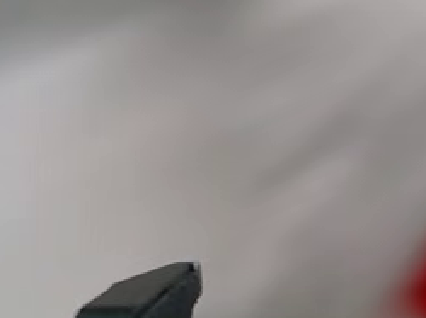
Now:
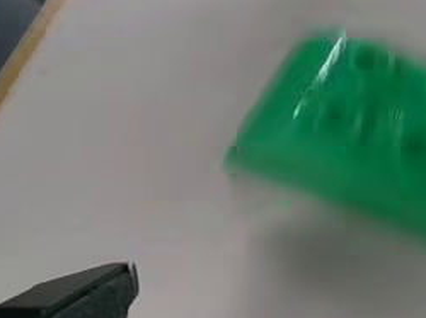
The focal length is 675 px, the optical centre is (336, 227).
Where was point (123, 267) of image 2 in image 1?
on the gripper
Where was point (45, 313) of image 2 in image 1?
on the gripper
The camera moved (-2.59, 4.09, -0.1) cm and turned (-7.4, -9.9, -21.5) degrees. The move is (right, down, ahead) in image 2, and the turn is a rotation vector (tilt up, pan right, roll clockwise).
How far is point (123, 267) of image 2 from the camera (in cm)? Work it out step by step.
In image 1: it moves with the camera, so can't triangulate
Estimated depth ≈ 10.0 cm
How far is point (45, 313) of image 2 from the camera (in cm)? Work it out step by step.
In image 1: it moves with the camera, so can't triangulate
Estimated depth ≈ 7.4 cm
